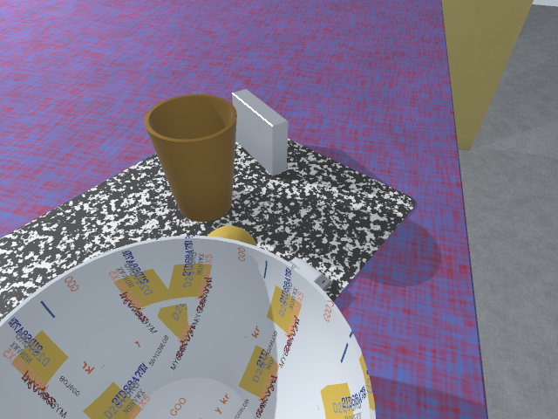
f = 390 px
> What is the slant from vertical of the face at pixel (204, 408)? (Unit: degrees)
90°
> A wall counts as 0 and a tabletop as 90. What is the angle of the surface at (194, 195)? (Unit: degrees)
7°
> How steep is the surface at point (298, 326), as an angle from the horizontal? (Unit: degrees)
63°
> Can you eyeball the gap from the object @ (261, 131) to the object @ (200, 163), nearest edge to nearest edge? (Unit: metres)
0.039m
